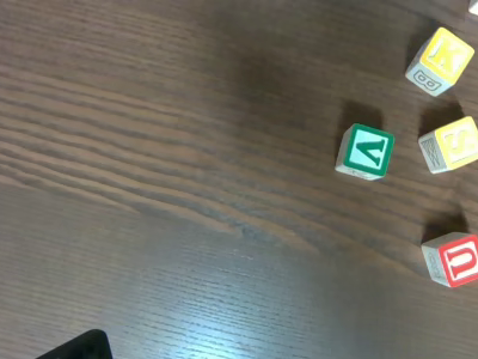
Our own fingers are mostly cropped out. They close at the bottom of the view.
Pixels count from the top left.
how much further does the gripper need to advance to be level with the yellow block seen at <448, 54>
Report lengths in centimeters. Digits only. 21.8
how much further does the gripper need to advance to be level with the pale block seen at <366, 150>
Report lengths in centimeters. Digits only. 18.5
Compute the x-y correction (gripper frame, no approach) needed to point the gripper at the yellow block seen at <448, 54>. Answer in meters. right 0.106; up 0.055
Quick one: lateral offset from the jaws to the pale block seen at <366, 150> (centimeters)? right 4.8
